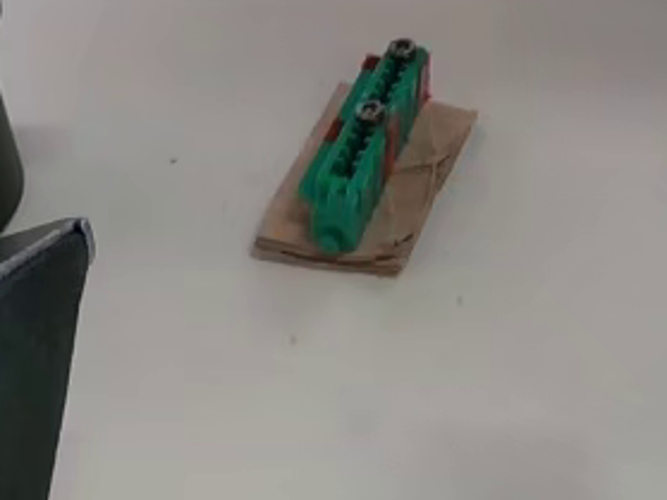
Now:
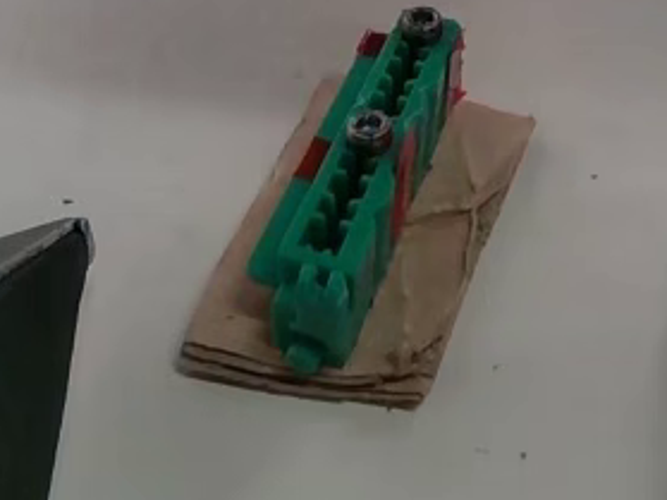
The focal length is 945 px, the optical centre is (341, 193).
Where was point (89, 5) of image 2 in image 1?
[177, 36]
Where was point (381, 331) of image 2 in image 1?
[376, 232]
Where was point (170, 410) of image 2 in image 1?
[250, 274]
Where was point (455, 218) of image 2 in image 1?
[422, 170]
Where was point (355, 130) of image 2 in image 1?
[361, 111]
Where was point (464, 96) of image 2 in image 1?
[430, 98]
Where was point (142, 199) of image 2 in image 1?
[223, 158]
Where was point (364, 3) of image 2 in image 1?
[365, 37]
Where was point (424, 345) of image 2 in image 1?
[402, 238]
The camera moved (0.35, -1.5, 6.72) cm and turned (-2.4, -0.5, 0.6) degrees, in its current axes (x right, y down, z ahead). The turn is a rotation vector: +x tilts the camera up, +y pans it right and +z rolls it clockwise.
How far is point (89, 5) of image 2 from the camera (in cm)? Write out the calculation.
In image 1: (177, 36)
Lens distortion: small
Without the rotation = (177, 36) rotated by (2.4, 0.5, -0.6) degrees = (182, -3)
Disparity in x = 182 - 89 = 93 px
Pixels from centre = 182 - 341 = -159 px
Depth = (focal length · move right - pixels from centre · move ahead) / disparity = (945 · 0.35 - (-159) · 6.72) / 93 = (330.75 - (-1068.48)) / 93 = 1399.23 / 93 = 15.0 cm
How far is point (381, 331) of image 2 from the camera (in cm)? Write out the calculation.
In image 1: (376, 232)
Lens distortion: small
Without the rotation = (376, 232) rotated by (2.4, 0.5, -0.6) degrees = (384, 192)
Disparity in y = 192 - 331 = -139 px
Pixels from centre = 192 - 193 = -1 px
Depth = (focal length · move down - pixels from centre · move ahead) / disparity = (945 · (-1.5) - (-1) · 6.72) / (-139) = (-1417.5 - (-6.72)) / (-139) = -1410.78 / (-139) = 10.1 cm
